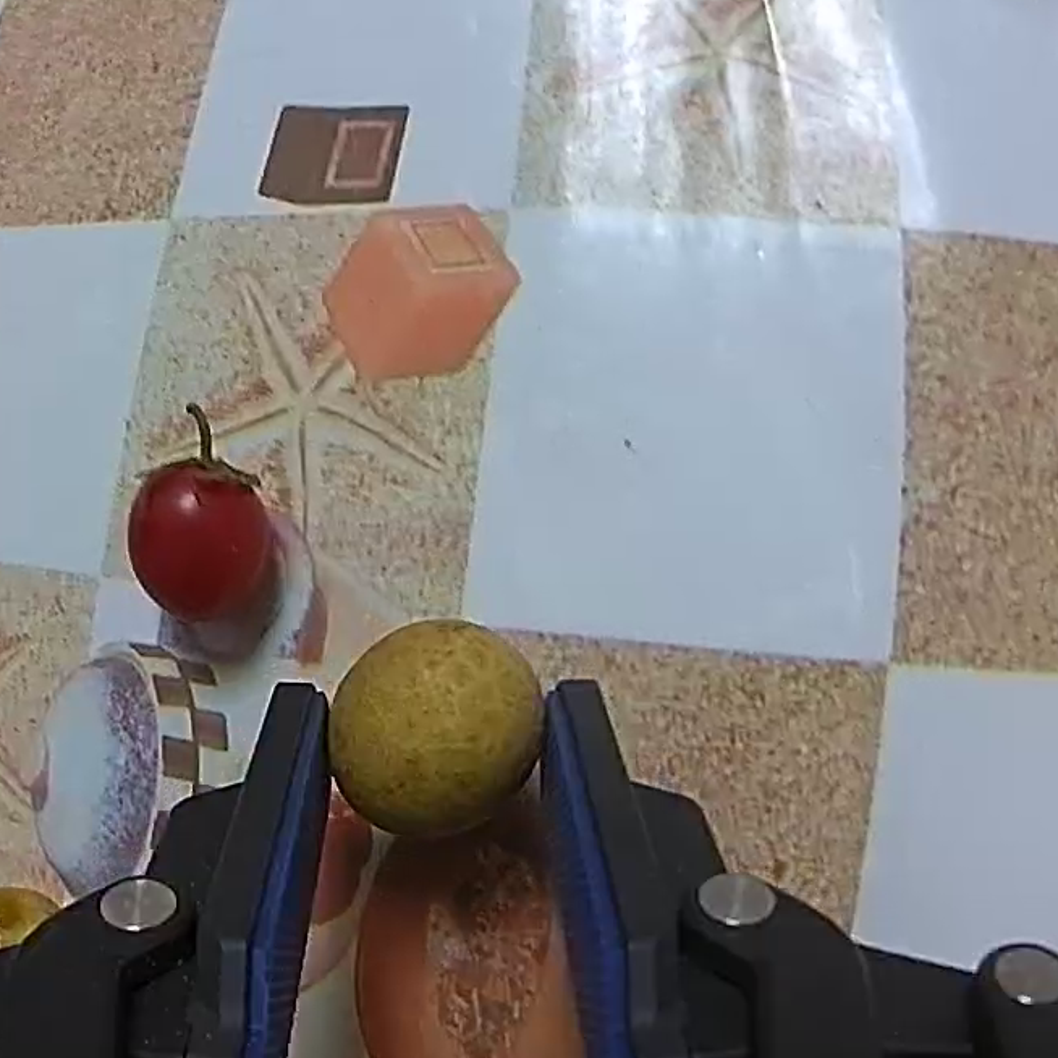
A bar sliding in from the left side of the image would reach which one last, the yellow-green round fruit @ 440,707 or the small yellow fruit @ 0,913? the yellow-green round fruit
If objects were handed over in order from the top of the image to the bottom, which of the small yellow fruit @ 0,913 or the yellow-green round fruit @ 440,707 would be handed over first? the yellow-green round fruit
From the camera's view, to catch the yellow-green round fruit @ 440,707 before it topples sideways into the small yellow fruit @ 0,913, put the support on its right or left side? left
